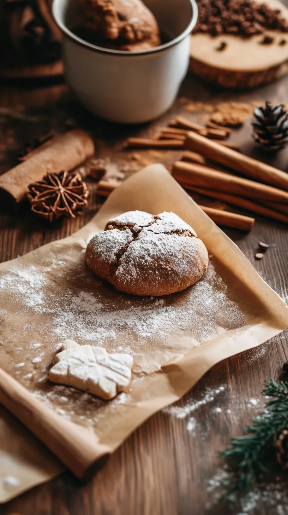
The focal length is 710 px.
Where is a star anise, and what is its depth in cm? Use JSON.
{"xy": [58, 196], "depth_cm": 40.3}
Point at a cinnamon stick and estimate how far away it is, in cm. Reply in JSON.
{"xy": [211, 212], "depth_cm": 40.5}
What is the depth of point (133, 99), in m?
0.44
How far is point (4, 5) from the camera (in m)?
0.48
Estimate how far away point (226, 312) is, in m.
0.36
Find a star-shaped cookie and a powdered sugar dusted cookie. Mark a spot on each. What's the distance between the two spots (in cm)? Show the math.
Star-shaped cookie: at (92, 370), depth ~ 32.7 cm
Powdered sugar dusted cookie: at (147, 254), depth ~ 36.2 cm
Difference across the image ~ 6.0 cm
Depth difference = 36.2 - 32.7 = 3.5 cm
Total distance = sqrt(difference across the image**2 + depth difference**2) = sqrt(6.0**2 + 3.5**2) = 6.9 cm
